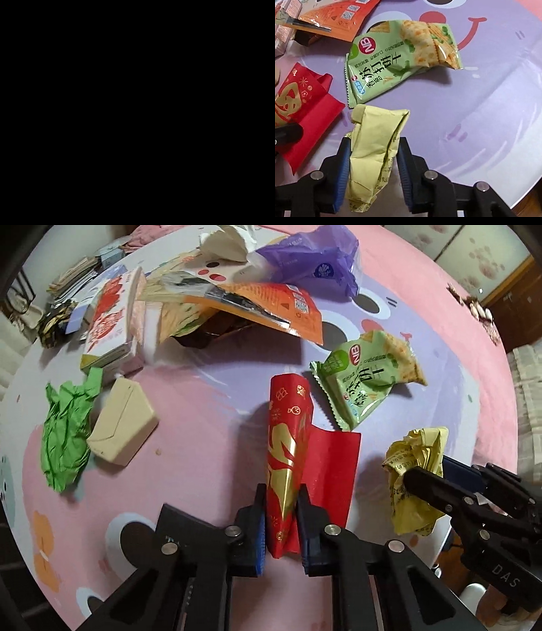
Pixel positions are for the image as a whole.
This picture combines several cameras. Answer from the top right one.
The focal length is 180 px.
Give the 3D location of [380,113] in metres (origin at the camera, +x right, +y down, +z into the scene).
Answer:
(-0.017, 0.003, 0.108)

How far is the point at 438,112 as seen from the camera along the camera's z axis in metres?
0.156

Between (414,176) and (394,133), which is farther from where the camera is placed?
(394,133)

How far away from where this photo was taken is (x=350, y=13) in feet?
0.589

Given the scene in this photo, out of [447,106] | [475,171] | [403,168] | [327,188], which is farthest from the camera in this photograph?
[447,106]

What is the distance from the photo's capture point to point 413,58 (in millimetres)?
155

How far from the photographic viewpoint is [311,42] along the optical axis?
8.30 inches

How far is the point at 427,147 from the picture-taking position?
0.486ft

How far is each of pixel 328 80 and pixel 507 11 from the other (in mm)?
245

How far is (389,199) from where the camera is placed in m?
0.138

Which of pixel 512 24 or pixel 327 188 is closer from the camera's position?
pixel 327 188

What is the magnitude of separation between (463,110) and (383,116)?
8.0 centimetres

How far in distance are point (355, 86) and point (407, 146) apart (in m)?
0.088

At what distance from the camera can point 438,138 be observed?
14.9 centimetres

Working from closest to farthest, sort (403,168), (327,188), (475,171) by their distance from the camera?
1. (327,188)
2. (403,168)
3. (475,171)

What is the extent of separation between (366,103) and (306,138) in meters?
0.071

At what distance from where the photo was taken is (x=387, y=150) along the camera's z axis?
108mm

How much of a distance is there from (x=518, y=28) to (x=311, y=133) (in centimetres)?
26.6

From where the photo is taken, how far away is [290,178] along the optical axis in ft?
0.511

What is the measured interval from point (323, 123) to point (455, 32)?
0.563 feet

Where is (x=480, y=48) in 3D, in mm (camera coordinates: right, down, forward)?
(80, -61, 169)

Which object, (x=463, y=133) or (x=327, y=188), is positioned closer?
(x=327, y=188)

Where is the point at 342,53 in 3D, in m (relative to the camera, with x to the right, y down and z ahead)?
(-0.082, -0.069, 0.199)
